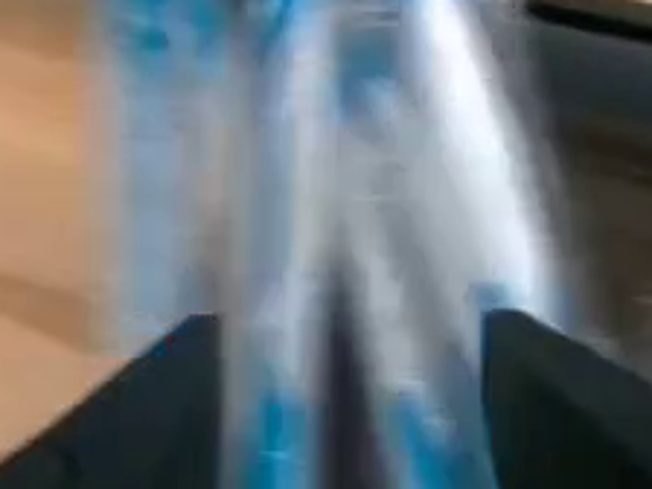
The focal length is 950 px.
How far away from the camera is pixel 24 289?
0.241 metres

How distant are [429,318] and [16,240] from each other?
14.3 cm

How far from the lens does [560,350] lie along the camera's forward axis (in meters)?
0.093

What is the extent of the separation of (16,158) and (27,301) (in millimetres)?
41

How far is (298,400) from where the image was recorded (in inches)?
5.58

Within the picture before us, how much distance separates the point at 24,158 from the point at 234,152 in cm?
11.9

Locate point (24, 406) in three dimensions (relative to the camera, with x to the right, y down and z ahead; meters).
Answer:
(-0.075, 0.040, 0.232)

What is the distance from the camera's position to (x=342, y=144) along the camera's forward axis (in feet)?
0.476

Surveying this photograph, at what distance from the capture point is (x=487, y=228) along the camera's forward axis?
14.0cm

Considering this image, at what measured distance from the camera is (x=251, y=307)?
5.77 inches

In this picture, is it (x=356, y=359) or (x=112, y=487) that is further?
(x=356, y=359)

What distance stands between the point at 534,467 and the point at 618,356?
0.122m

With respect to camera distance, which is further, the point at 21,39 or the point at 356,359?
the point at 21,39

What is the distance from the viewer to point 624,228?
8.31 inches

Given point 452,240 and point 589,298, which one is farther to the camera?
point 589,298

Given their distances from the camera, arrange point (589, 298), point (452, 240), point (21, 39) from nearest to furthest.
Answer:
point (452, 240) < point (589, 298) < point (21, 39)

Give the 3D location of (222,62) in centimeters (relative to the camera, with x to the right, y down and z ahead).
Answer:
(-1.7, -3.1, 15.5)

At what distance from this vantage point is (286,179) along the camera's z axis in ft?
0.471

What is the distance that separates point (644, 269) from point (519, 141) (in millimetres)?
76

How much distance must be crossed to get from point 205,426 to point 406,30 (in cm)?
8.1

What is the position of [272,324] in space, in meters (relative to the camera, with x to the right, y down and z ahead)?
(-0.008, 0.012, 0.143)

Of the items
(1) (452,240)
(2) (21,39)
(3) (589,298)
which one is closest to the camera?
(1) (452,240)

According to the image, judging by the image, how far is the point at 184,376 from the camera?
85 mm
